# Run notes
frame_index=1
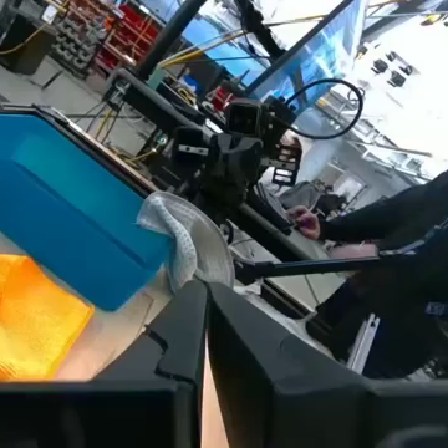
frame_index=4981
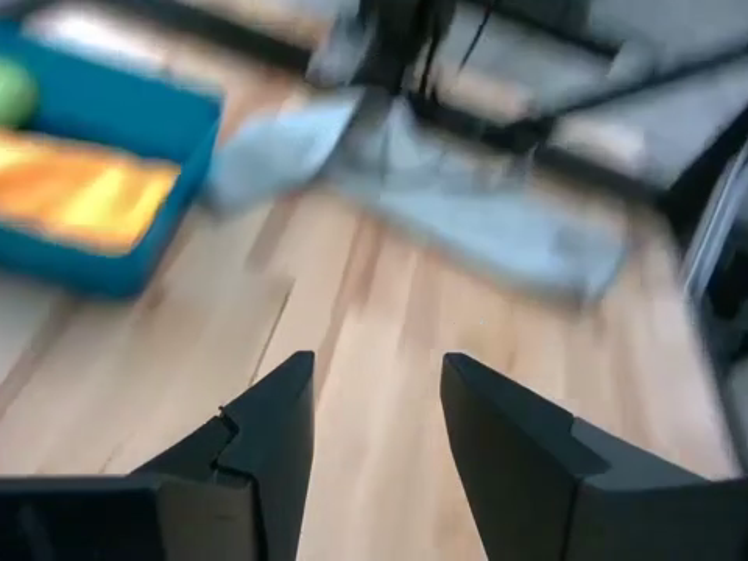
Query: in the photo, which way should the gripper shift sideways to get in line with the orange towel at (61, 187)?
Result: left
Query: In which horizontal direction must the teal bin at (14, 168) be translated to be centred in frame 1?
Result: right
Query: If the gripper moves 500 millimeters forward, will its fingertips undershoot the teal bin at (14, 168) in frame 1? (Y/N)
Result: N
